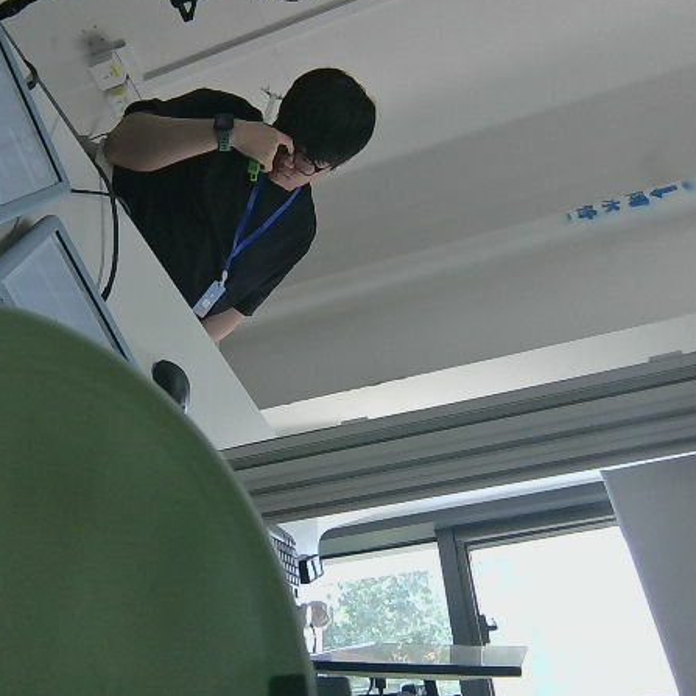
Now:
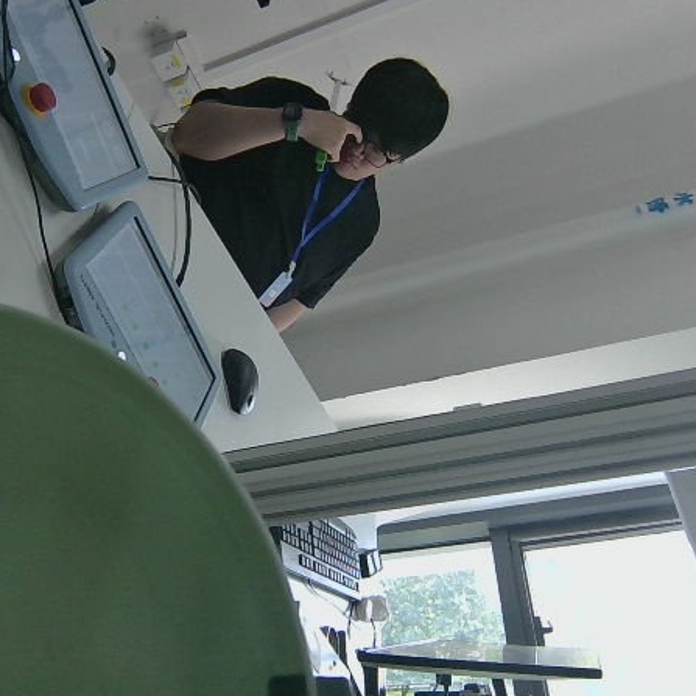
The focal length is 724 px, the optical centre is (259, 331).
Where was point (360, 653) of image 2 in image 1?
hidden
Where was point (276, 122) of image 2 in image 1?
[208, 133]
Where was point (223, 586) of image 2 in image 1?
[25, 619]
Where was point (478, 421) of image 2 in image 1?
[365, 434]
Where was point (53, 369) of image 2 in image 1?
out of view
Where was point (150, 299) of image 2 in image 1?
[72, 314]
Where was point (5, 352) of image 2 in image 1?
out of view
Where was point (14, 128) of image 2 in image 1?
out of view
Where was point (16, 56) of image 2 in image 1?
out of view
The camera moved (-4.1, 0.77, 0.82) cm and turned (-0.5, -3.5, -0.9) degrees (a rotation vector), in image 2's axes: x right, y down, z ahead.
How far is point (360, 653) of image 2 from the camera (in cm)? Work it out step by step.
In image 1: hidden, so can't triangulate
Depth ≈ 109.3 cm
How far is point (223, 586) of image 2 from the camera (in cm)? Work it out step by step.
In image 1: (25, 619)
Lens distortion: small
With the camera's turn undone = (25, 619) rotated by (0.5, 3.5, 0.9) degrees = (69, 603)
Disparity in x = 69 - 223 = -154 px
Pixels from centre = 69 - 259 = -190 px
Depth = (focal length * move right - pixels from centre * move ahead) / disparity = (724 * (-4.1) - (-190) * 0.82) / (-154) = (-2968.4 - (-155.8)) / (-154) = -2812.6 / (-154) = 18.3 cm
